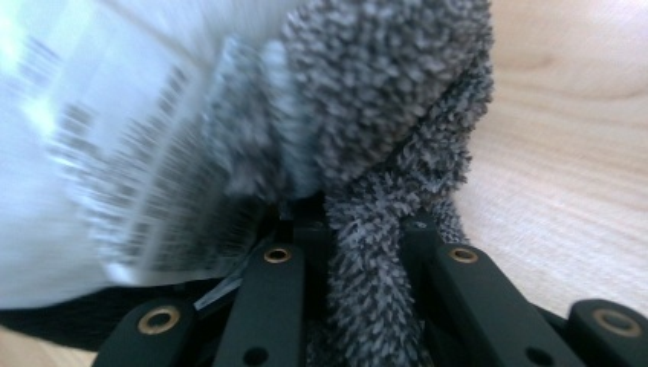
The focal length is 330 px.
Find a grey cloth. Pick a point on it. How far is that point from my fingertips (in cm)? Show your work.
Where the fingertips would meet: pixel (349, 202), depth ≈ 11.2 cm
Grey cloth: pixel (385, 72), depth ≈ 7.0 cm
Forward = object depth − fingertip depth = 7.0 − 11.2 = -4.2 cm
Right of the fingertips ≈ 0.4 cm
Down from the fingertips ≈ -3.0 cm
Distance = √(forward² + right² + down²) = √((-4.2)² + 0.4² + (-3.0)²) = 5.2 cm
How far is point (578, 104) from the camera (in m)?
0.119
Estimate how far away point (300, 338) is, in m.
0.050
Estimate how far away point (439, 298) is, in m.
0.069
